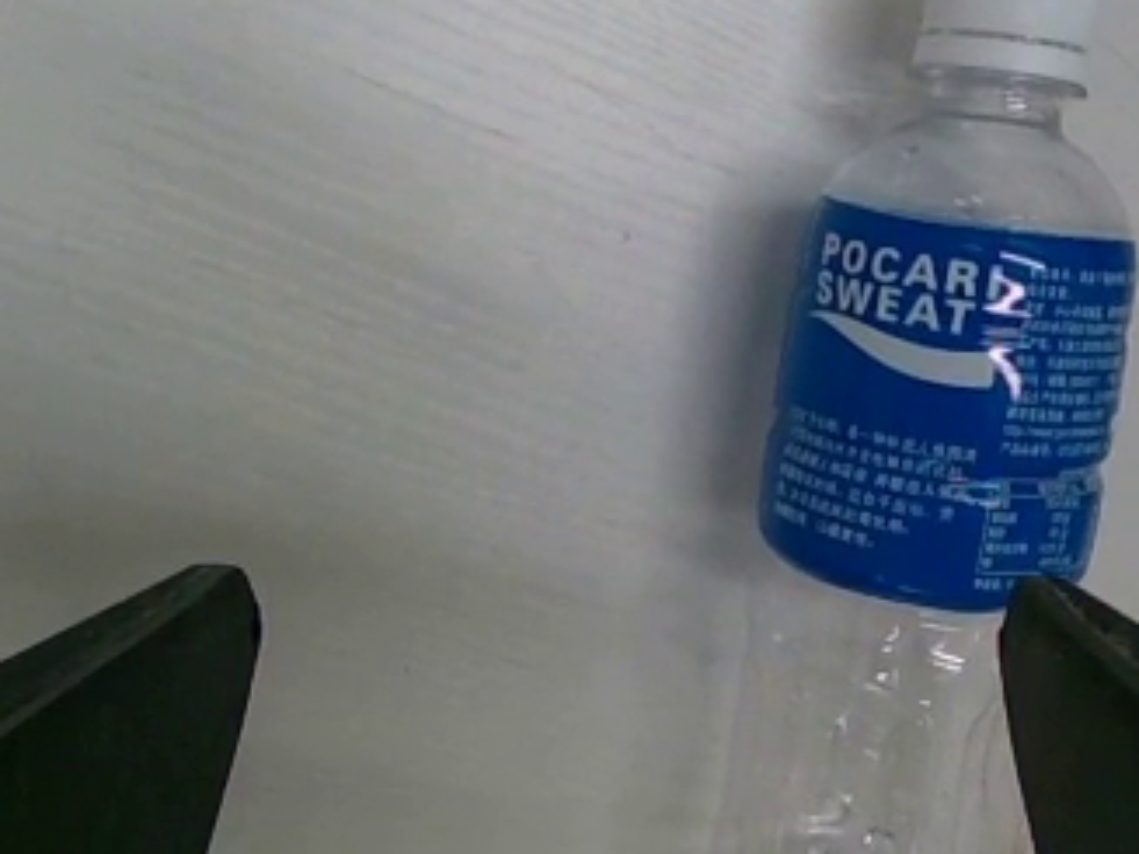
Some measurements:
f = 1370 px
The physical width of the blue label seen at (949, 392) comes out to 0.059 meters.
